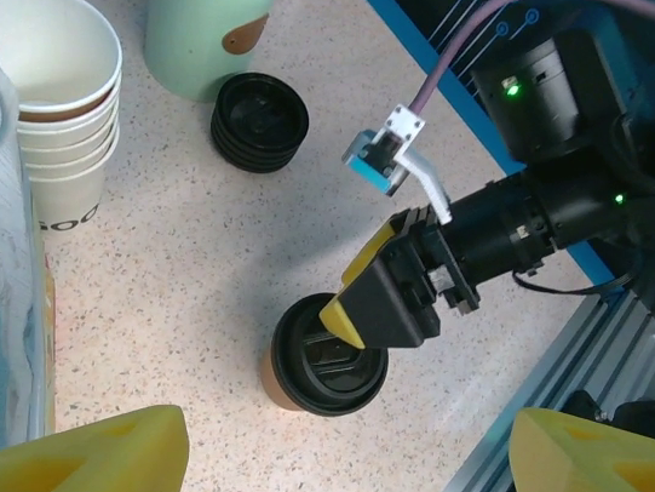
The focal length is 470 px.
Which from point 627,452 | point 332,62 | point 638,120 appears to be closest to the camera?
point 627,452

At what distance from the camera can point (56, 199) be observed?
0.322 meters

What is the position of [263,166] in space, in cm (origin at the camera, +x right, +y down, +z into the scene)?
(-6.2, -7.7, 46.5)

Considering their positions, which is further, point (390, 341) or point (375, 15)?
point (375, 15)

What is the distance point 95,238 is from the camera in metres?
0.398

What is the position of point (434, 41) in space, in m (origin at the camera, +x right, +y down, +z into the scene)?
(0.163, -0.311, 0.720)

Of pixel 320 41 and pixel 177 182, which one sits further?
pixel 320 41

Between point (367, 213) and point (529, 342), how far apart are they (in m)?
0.245

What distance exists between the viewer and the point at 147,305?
1.288 ft

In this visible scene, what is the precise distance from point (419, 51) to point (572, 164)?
0.513m

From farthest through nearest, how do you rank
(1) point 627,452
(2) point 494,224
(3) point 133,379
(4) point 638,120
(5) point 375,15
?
(5) point 375,15 → (3) point 133,379 → (2) point 494,224 → (4) point 638,120 → (1) point 627,452

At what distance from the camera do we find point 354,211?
1.707 ft

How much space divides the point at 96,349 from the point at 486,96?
328mm

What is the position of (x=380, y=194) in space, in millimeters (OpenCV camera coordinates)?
(62, -59, 546)

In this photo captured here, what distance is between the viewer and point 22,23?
27.9 centimetres

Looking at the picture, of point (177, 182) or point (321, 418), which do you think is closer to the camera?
point (321, 418)

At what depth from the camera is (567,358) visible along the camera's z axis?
559 mm

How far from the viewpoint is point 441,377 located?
1.563ft

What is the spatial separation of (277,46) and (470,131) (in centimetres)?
28.6

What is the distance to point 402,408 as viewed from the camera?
0.444 metres

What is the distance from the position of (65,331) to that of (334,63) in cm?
43.9

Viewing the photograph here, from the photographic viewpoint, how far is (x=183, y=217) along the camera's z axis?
0.437m

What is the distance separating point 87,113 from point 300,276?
0.249 meters
